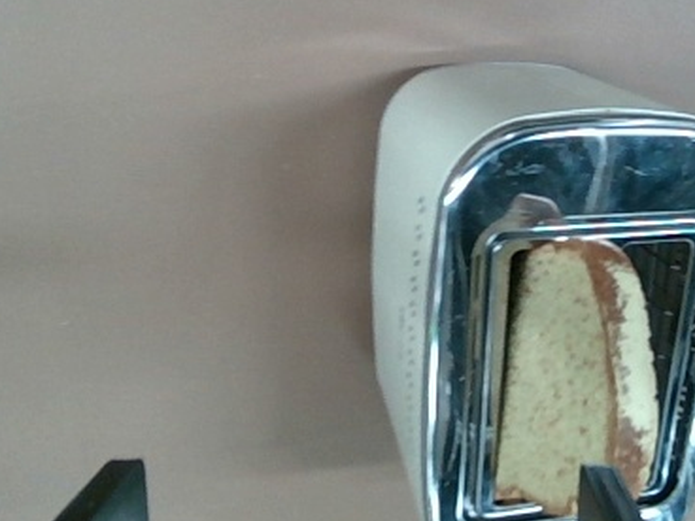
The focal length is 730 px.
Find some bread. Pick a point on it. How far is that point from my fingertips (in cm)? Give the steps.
Where the fingertips would meet: at (370, 481), depth ~ 16.4 cm
Bread: at (578, 380), depth ~ 27.7 cm
Ahead = object depth - fingertip depth = 27.7 - 16.4 = 11.3 cm
Right of the fingertips ~ 7.1 cm
Down from the fingertips ~ 0.3 cm
Distance = sqrt(ahead**2 + right**2 + down**2) = sqrt(11.3**2 + 7.1**2 + 0.3**2) = 13.3 cm
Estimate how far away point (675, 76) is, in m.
0.501
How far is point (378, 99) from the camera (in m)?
0.463
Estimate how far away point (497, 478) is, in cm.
35.3
